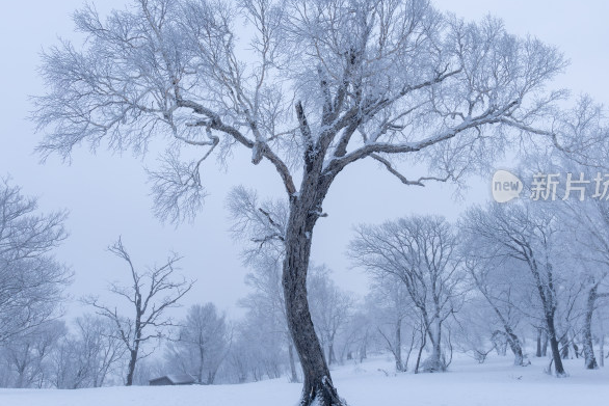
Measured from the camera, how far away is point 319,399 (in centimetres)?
987

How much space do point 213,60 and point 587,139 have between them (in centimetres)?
825

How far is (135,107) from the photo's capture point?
402 inches

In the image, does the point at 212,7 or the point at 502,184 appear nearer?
the point at 212,7

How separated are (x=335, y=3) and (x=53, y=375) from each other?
201ft

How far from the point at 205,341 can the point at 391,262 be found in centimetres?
2509

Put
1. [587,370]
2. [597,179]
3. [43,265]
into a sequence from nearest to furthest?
[597,179] → [43,265] → [587,370]

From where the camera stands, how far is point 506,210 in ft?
85.3

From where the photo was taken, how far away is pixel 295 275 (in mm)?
10166

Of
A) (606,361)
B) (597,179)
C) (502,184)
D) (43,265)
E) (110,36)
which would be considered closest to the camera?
(110,36)

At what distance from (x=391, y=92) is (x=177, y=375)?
36775mm

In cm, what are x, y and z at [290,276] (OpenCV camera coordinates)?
(-29, 150, 1018)

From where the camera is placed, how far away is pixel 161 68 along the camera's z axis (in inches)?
385

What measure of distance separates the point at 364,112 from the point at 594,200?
15.9 metres

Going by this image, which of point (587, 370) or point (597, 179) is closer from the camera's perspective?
point (597, 179)

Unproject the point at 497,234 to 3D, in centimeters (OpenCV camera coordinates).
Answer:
(1005, 162, 2590)

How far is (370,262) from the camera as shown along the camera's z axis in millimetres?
31972

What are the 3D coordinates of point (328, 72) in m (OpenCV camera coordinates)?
(0.47, -2.52, 9.45)

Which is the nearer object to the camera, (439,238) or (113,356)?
(439,238)

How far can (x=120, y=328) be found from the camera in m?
26.8

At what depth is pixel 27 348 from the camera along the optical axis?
38.4 metres

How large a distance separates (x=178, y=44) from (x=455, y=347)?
54126 mm

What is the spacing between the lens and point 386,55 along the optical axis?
976 cm
